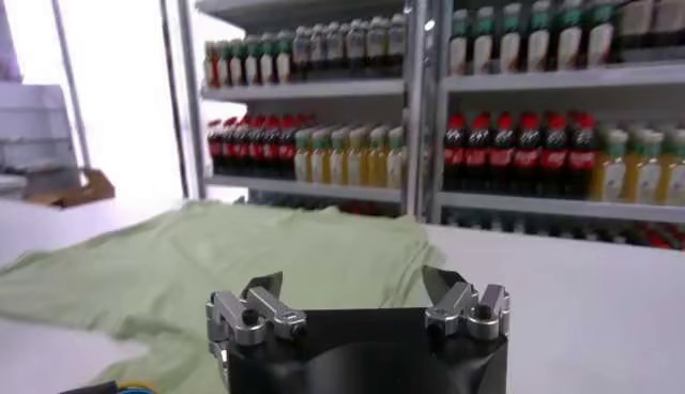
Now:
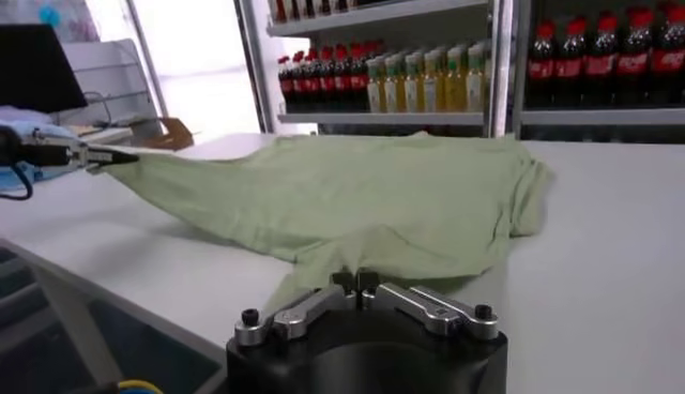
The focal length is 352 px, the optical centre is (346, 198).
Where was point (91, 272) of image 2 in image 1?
out of view
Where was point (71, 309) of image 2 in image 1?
out of view
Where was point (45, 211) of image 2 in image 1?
out of view
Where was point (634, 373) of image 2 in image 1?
out of view
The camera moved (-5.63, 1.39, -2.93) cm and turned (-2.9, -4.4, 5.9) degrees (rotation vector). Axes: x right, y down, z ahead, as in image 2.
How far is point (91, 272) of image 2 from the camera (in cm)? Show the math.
Match in image 1: out of view, so can't triangulate
Depth by eye ≈ 42.5 cm
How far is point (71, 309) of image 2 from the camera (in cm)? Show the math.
Match in image 1: out of view, so can't triangulate
Depth by eye ≈ 66.4 cm
